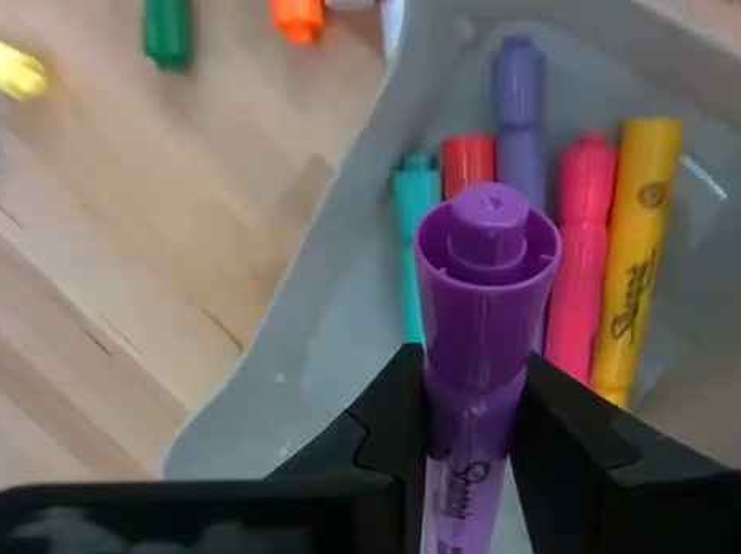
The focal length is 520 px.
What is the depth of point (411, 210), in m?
0.185
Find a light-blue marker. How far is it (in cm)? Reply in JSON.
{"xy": [418, 180], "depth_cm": 18.2}
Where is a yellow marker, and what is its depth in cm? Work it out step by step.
Position in the image: (652, 134)
Edges: (609, 258), (657, 265)
Span in the image = √((657 - 609)² + (265 - 258)²) = 49 px
Actual span ≈ 1.6 cm
Depth = focal length · actual span / span in the image = 520 · 1.6 / 49 = 17.0 cm
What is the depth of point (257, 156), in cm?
21.0
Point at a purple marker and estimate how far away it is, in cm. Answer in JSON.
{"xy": [488, 244], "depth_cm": 6.5}
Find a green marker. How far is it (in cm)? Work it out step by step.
Position in the image: (177, 32)
Edges: (144, 35), (192, 35)
Span in the image = 192 - 144 = 48 px
Actual span ≈ 1.7 cm
Depth = focal length · actual span / span in the image = 520 · 1.7 / 48 = 18.4 cm
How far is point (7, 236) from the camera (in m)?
0.243
